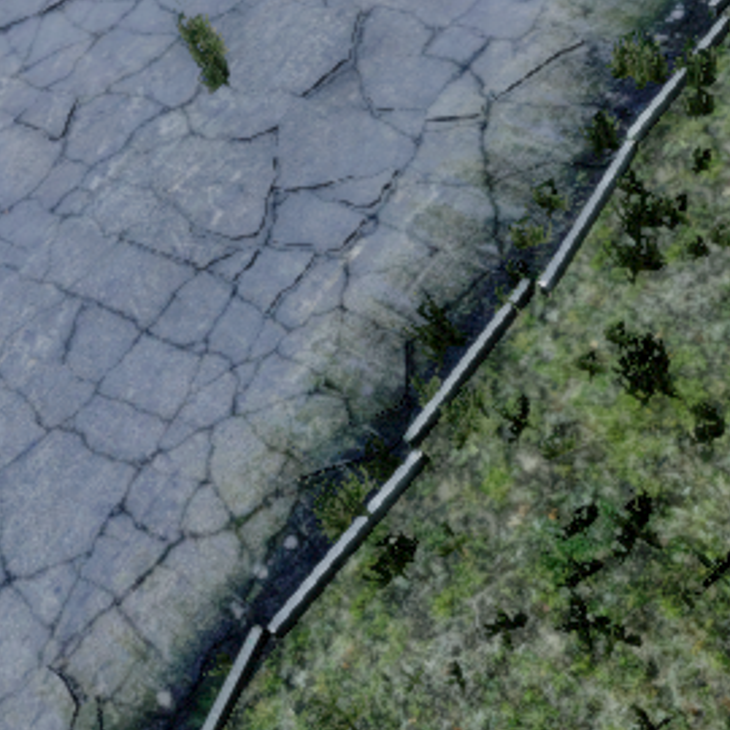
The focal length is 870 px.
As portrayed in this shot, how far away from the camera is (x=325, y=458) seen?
21.0ft

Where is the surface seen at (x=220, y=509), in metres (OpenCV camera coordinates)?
(-0.99, 1.02, 6.62)

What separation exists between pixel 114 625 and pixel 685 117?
18.9ft

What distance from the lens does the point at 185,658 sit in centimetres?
622

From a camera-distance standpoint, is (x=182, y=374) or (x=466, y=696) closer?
(x=466, y=696)

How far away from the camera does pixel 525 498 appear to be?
5.82 metres

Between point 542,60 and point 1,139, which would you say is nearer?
point 542,60

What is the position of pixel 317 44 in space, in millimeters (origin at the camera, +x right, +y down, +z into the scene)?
(-422, -3152, 8396)

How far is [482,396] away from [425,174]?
7.32 feet

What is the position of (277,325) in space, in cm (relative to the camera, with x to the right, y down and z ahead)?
(-66, -34, 717)

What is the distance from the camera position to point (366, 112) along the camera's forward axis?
790 centimetres

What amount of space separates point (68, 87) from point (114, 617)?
5674 millimetres

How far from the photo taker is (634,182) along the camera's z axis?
21.3 ft

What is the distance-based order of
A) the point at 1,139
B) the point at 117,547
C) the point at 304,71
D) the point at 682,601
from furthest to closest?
the point at 1,139, the point at 304,71, the point at 117,547, the point at 682,601

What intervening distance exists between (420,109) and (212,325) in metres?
2.64

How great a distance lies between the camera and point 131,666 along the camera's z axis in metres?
6.34

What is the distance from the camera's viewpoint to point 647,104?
270 inches

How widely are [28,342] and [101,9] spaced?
166 inches

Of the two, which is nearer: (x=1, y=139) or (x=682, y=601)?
(x=682, y=601)

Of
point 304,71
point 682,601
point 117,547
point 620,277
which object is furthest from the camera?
point 304,71

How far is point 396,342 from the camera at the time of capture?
258 inches

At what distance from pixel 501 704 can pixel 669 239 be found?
3.46 meters

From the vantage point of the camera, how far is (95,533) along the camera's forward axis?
272 inches
